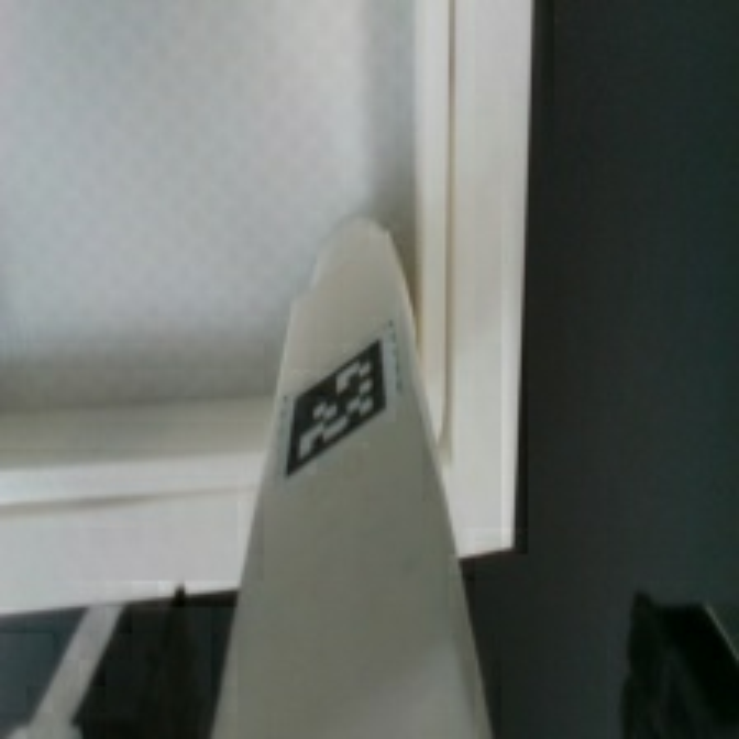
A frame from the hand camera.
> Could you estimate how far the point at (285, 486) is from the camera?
Close to 3.5 inches.
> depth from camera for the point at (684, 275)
Depth: 7.4 inches.
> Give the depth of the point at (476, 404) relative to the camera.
That's 6.5 inches.
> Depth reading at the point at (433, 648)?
Roughly 2.2 inches.
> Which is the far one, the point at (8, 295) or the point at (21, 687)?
It's the point at (21, 687).
